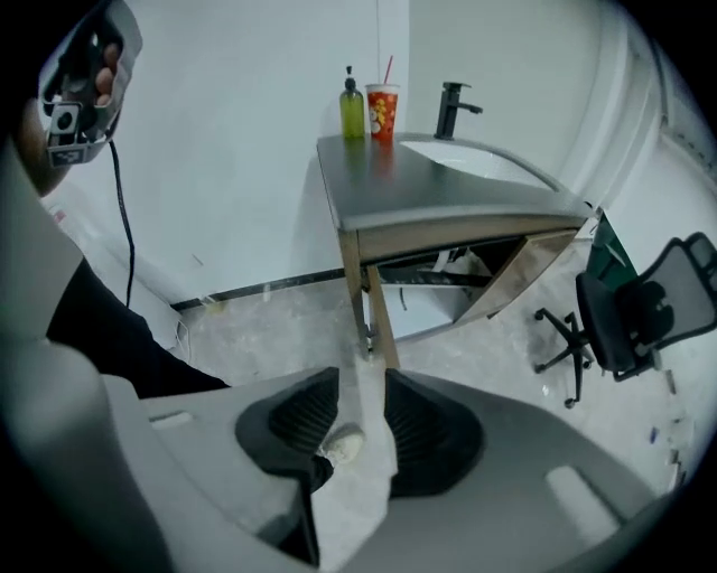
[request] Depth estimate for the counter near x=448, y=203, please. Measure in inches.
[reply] The counter near x=448, y=203 sits about 6.2 inches away.
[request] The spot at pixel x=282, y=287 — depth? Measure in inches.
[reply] About 37.5 inches.
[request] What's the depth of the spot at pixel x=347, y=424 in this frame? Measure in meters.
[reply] Around 0.585 meters.
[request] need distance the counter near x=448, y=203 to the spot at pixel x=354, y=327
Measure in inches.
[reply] Somewhere around 29.9 inches.
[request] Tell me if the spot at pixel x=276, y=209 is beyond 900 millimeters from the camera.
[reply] No.
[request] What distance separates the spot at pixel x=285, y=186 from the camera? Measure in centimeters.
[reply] I'd estimate 54.2 centimeters.
